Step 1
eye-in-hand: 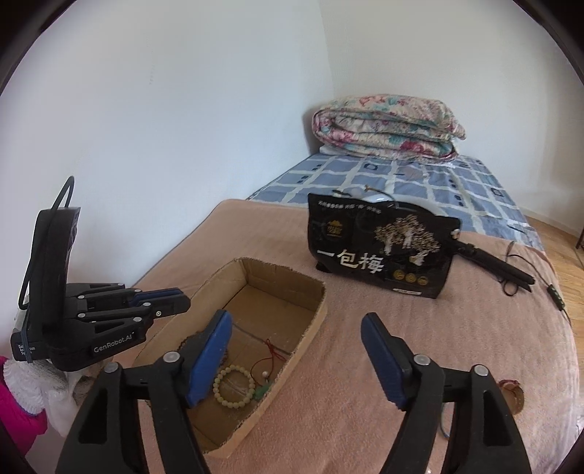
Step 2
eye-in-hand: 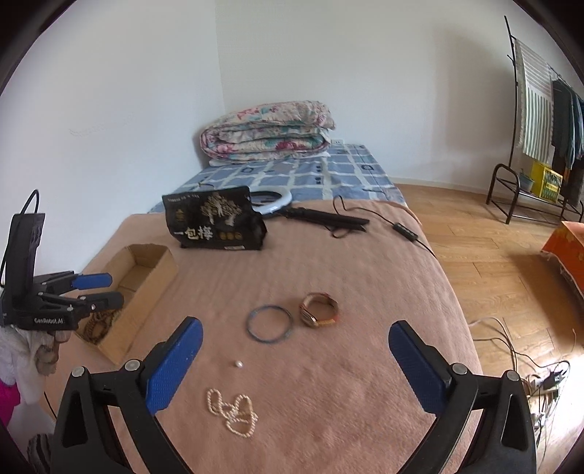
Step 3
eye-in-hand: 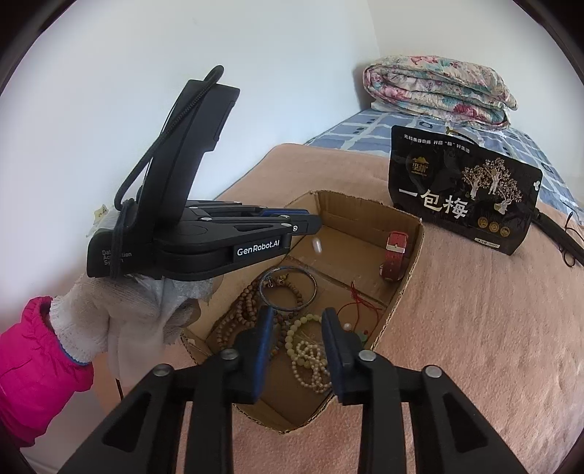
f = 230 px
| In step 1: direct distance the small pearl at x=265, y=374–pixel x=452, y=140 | 1105 mm |
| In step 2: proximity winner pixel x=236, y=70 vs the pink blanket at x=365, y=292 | The pink blanket at x=365, y=292 |
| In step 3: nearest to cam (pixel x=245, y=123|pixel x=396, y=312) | Pixel x=396, y=312 |
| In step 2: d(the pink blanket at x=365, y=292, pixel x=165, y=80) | 1249 mm |
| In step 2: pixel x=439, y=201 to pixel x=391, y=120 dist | 686 mm |
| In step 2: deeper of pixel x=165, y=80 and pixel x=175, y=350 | Pixel x=165, y=80 |
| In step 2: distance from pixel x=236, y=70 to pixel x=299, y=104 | 767 mm |
